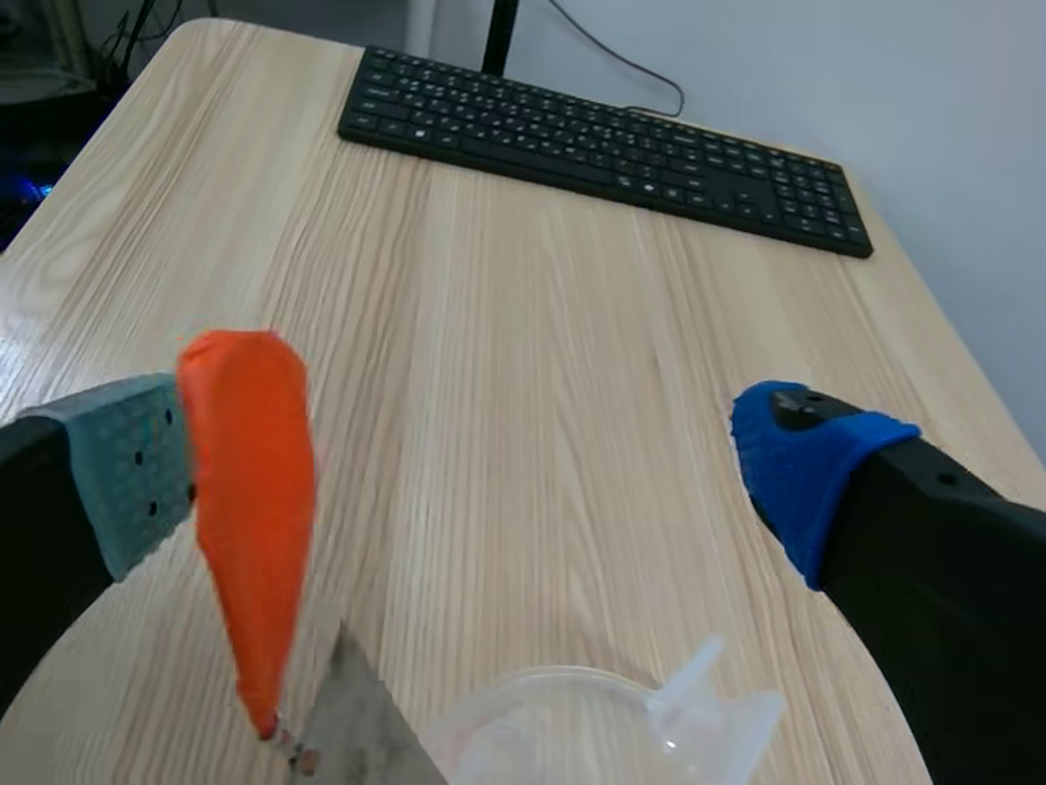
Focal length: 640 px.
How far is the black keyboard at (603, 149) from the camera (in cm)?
50.9
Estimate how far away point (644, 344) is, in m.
0.38
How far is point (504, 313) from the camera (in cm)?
36.8
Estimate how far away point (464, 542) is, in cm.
27.3
